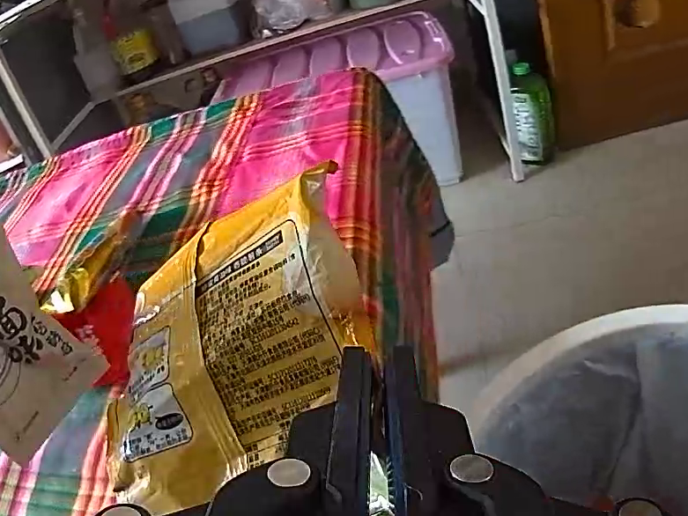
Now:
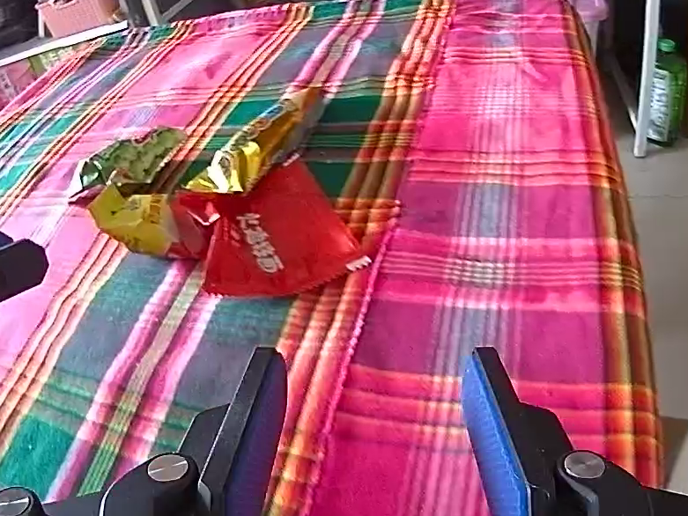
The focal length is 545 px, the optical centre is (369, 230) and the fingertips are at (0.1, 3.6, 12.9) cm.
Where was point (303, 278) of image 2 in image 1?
[117, 370]
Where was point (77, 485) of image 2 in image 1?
out of view
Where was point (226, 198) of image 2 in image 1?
[68, 316]
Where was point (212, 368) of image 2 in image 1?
[60, 445]
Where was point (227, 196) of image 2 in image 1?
[68, 315]
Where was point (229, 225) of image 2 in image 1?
[73, 337]
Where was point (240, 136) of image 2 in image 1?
[73, 265]
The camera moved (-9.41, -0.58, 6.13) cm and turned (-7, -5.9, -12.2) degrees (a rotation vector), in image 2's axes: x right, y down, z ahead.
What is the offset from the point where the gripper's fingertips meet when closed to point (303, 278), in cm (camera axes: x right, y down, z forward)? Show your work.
Same point in image 1: (117, 370)
Lens distortion: too large to triangulate
Estimated depth ≈ 23.9 cm
Right of the camera = (x - centre x) * depth / focal length = (303 - 369) * 23.9 / 545 = -2.9 cm
Down from the camera = (y - centre y) * depth / focal length = (278 - 230) * 23.9 / 545 = 2.1 cm
Offset = (right, down, depth) - fingertips = (-2.9, 2.1, 23.9) - (0.1, 3.6, 12.9) = (-3.0, -1.5, 11.0) cm
Between the fingers? no
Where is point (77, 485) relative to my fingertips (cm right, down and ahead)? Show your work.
Same point in image 1: out of view, so can't triangulate
Estimated depth ≈ 17.4 cm
Right of the camera ≈ -11.5 cm
Down from the camera ≈ 10.0 cm
Offset = (right, down, depth) - fingertips = (-11.5, 10.0, 17.4) - (0.1, 3.6, 12.9) = (-11.6, 6.4, 4.5) cm
Between the fingers? no
